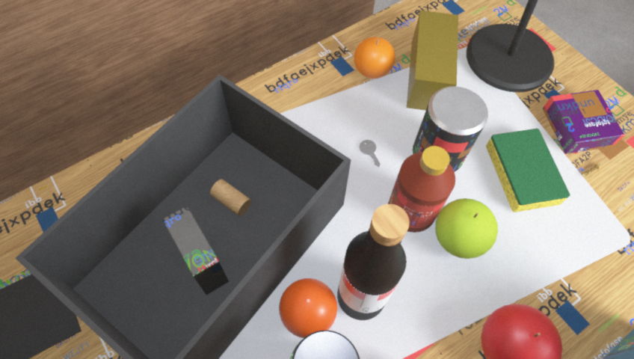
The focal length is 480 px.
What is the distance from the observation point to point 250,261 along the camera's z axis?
606 mm

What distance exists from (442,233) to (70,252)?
0.43 m

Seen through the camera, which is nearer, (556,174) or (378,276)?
(378,276)

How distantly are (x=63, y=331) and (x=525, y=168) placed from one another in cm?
61.3

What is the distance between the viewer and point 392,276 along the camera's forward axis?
1.469 feet

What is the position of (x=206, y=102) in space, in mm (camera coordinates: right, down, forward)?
(-137, -95, 599)

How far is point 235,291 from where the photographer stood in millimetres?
470

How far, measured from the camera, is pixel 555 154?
69.4 cm

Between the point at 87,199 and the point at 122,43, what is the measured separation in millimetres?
461

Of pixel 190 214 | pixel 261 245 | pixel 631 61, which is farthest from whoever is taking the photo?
pixel 631 61

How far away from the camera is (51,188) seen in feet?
2.14

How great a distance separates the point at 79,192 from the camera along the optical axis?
0.65 m

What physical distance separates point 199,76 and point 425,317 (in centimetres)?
72.9

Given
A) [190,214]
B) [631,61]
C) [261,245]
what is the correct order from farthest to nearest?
[631,61] > [261,245] > [190,214]

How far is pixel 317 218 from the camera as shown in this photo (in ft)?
1.86

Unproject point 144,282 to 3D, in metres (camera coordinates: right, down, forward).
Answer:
(-0.211, 0.126, 0.591)

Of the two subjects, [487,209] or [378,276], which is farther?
[487,209]

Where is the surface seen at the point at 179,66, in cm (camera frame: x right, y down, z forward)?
(-28.6, -23.3, 99.9)

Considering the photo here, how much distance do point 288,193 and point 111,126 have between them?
1.808 feet

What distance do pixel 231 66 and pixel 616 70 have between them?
1.57 metres

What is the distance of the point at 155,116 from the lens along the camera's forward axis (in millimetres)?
1070

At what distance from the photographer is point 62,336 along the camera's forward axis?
0.56 meters
